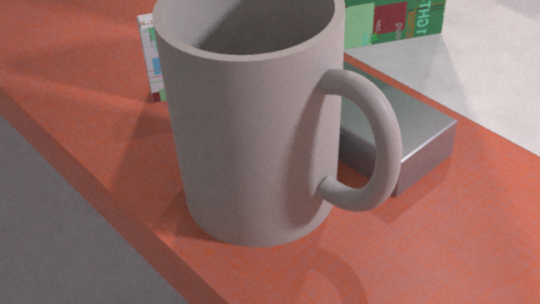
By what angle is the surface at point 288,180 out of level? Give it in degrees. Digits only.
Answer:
89
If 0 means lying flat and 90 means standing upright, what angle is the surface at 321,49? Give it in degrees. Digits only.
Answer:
90
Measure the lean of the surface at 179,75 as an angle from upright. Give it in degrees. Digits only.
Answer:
0
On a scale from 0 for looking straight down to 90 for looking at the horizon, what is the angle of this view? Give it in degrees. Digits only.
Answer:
49
